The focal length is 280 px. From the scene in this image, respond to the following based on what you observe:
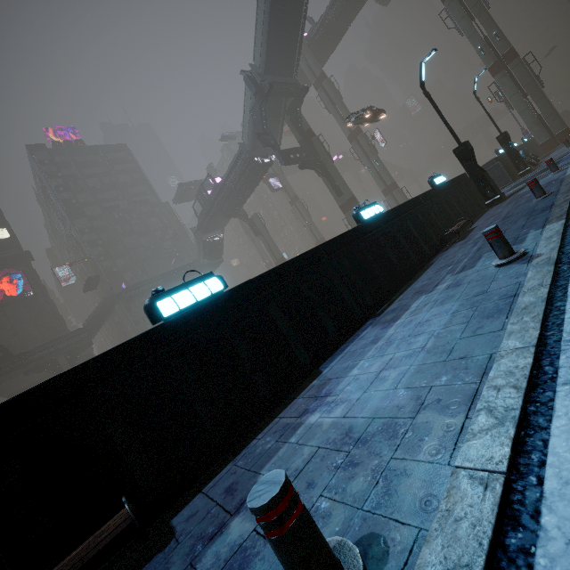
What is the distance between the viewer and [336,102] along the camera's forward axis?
39312 millimetres

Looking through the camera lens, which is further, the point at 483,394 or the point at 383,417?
the point at 383,417

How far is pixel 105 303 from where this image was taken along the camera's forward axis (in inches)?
1641

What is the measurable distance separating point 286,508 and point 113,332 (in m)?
63.2

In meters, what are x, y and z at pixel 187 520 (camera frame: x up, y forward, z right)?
(-2.35, 2.84, -0.97)

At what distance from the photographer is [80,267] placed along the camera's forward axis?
2462 inches

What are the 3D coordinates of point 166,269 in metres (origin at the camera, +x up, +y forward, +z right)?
(3.21, 58.78, -24.34)

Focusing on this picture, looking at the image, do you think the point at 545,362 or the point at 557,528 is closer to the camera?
the point at 557,528

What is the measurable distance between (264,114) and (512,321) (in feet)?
100

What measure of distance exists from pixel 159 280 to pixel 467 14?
163ft

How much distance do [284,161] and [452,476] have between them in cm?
2975

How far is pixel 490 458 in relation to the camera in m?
1.57

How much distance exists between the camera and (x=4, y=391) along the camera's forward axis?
131 ft

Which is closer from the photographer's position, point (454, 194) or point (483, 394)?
point (483, 394)

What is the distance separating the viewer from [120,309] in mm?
51219

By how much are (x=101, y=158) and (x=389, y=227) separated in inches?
2803

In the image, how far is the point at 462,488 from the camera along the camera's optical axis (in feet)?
4.94

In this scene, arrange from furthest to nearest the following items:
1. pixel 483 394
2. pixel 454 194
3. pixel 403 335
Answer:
pixel 454 194 > pixel 403 335 > pixel 483 394

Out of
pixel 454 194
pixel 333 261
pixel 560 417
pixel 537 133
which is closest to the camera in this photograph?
pixel 560 417

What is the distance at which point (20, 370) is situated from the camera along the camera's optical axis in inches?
1390

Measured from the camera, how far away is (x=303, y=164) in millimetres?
29969

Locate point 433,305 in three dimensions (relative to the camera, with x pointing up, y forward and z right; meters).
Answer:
(-0.34, 4.63, 2.41)

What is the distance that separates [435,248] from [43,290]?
56054 millimetres
